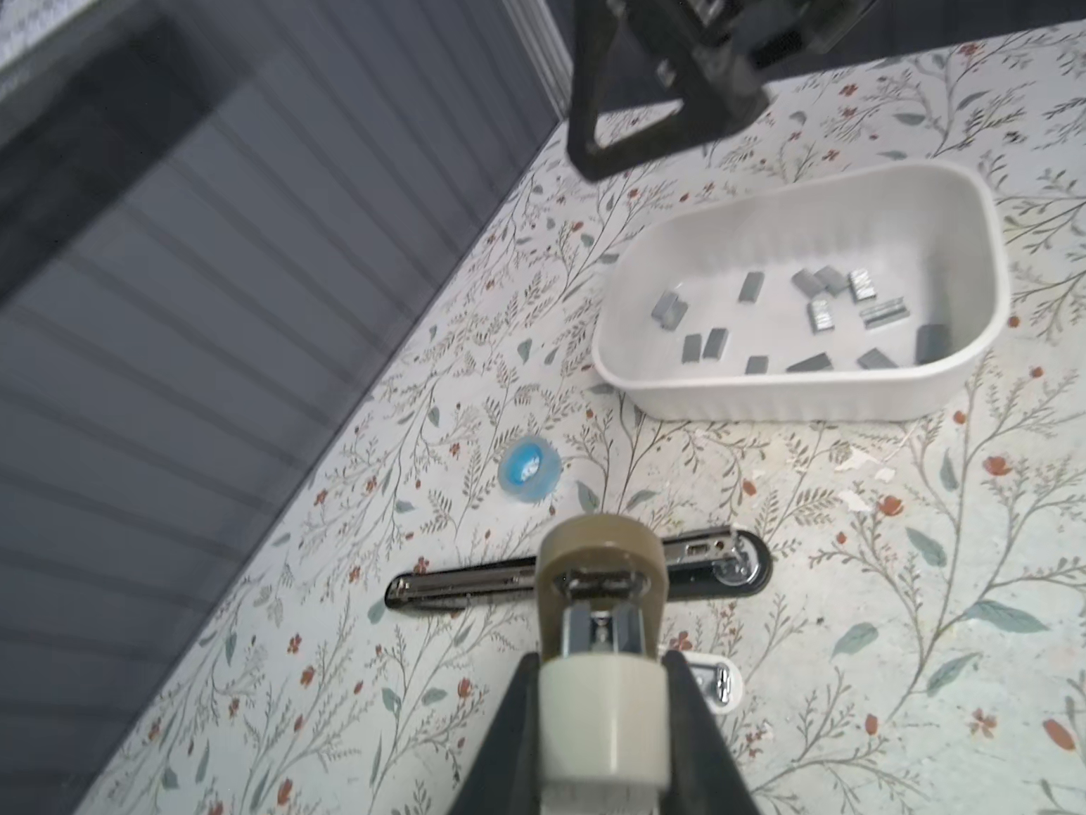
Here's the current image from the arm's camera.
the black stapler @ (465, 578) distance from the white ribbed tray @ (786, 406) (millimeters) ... 250
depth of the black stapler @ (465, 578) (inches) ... 14
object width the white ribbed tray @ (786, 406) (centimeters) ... 17
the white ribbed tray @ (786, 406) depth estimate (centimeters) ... 30
